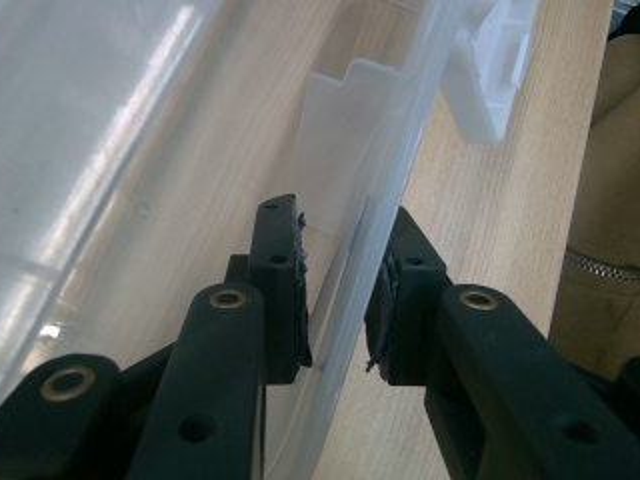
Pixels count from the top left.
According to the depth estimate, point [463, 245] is 19 centimetres from the camera.
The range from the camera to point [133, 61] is 19 centimetres.
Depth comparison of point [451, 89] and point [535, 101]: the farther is point [535, 101].
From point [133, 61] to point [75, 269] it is 9 centimetres.
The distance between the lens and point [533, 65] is 21 centimetres.
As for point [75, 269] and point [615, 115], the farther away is point [615, 115].
